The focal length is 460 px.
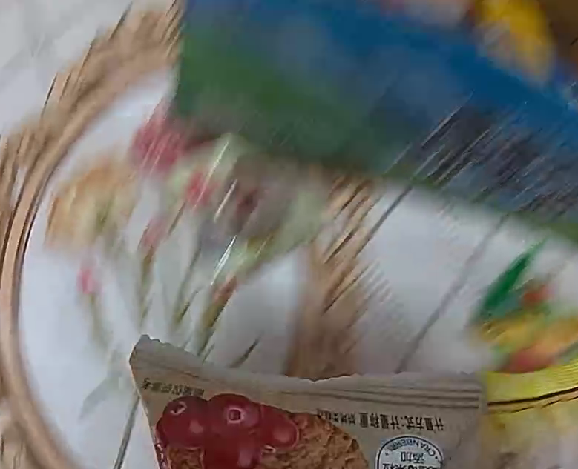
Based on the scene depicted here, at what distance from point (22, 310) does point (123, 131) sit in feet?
0.350

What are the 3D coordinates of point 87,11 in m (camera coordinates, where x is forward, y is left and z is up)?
(0.250, 0.126, 0.153)

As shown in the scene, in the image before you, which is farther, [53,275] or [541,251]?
[541,251]

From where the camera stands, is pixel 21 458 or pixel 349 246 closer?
pixel 21 458

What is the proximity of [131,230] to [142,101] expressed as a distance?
77mm

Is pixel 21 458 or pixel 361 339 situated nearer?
pixel 21 458

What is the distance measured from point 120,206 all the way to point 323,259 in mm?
108

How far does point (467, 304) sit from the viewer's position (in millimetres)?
248

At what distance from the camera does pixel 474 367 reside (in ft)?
0.778

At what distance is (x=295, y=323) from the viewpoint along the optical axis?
0.226m

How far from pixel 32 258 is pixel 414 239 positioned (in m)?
0.204

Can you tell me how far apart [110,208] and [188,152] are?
0.050 meters

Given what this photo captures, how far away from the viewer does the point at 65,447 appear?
180 millimetres

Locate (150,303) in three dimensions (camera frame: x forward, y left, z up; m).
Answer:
(0.211, 0.067, -0.032)

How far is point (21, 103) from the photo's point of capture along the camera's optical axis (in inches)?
8.79

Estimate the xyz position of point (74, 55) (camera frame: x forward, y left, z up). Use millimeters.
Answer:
(239, 125, 116)

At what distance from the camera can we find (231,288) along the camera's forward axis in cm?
22.3

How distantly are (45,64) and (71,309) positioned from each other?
0.496 feet

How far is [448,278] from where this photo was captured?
24.9cm

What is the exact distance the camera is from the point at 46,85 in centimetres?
22.9

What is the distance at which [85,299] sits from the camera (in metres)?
0.203
